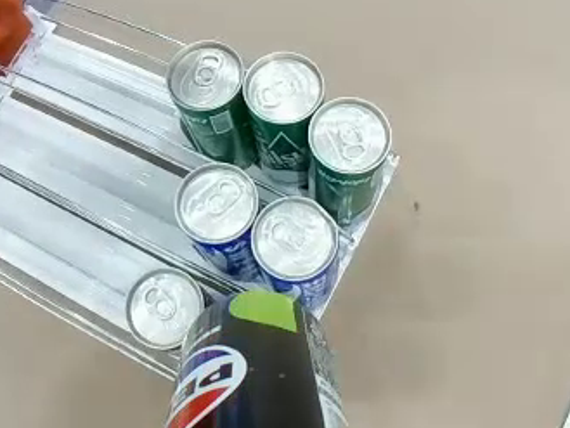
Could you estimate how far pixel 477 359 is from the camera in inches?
19.04

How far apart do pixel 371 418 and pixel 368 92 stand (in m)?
0.28

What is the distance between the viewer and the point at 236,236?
37.2cm

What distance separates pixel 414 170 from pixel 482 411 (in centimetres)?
21.0

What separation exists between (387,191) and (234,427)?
42.2cm

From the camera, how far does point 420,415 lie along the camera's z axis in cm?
47.3

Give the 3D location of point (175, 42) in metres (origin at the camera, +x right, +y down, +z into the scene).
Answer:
(-0.101, -0.164, 0.569)

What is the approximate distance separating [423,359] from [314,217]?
185 millimetres

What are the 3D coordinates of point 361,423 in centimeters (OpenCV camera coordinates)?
(6.2, 16.5, 47.4)

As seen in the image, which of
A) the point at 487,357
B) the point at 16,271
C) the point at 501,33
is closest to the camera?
the point at 487,357

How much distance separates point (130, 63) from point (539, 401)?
0.47 meters

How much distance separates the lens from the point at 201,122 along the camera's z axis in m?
0.41

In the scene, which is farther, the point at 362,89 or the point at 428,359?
the point at 362,89

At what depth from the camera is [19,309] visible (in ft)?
1.67

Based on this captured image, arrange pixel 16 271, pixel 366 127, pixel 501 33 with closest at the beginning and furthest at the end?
pixel 366 127, pixel 16 271, pixel 501 33

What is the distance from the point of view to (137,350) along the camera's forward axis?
1.616ft

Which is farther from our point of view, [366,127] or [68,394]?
[68,394]

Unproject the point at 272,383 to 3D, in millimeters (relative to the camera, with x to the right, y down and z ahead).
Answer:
(-3, 38, 135)

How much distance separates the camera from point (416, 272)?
50.5 cm

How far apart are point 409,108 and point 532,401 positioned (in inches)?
10.76

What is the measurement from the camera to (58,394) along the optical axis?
0.49 m

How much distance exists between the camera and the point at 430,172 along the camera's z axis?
52.8cm

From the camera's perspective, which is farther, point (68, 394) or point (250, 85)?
point (68, 394)
